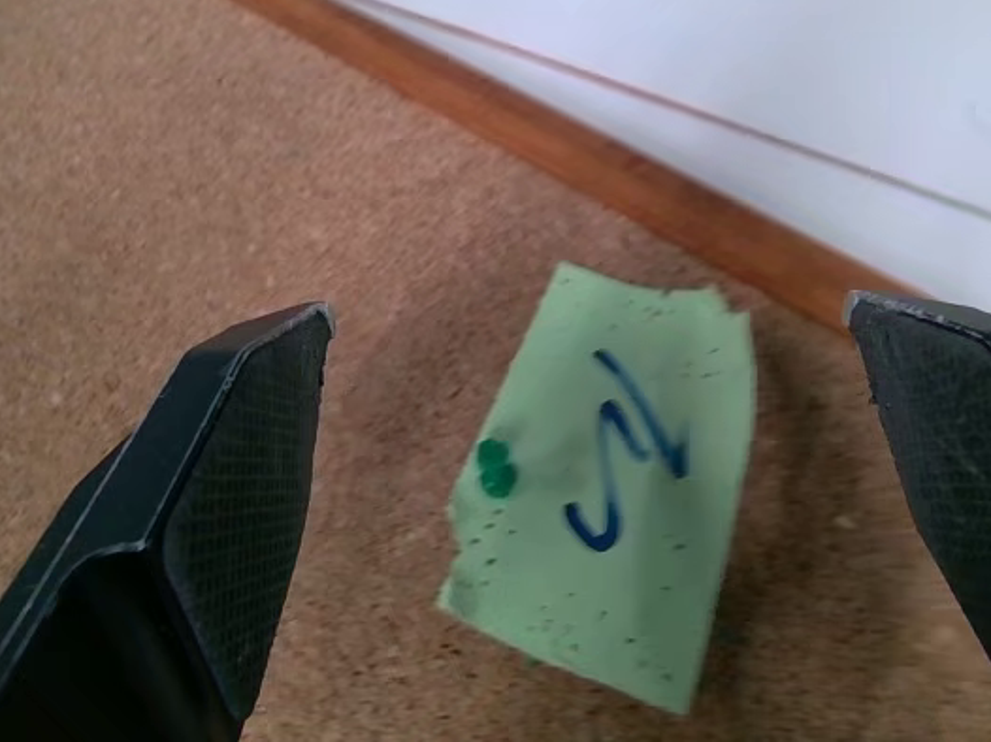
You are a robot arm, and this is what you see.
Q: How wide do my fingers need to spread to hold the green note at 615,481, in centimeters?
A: Looks like 5.1 cm.
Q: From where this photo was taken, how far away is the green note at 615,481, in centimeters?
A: 14.3 cm or so.
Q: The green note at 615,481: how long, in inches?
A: I make the green note at 615,481 about 3.1 in.
